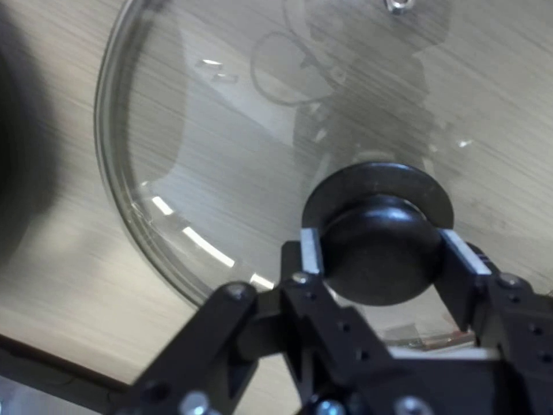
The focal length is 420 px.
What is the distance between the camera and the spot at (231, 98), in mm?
~189 mm

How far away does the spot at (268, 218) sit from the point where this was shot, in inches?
~8.9 in

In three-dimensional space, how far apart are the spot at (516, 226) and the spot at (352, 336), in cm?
~14.9 cm

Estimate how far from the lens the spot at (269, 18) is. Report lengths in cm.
~16.6 cm

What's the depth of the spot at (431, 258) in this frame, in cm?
~15.8 cm

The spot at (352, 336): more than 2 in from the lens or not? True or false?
True

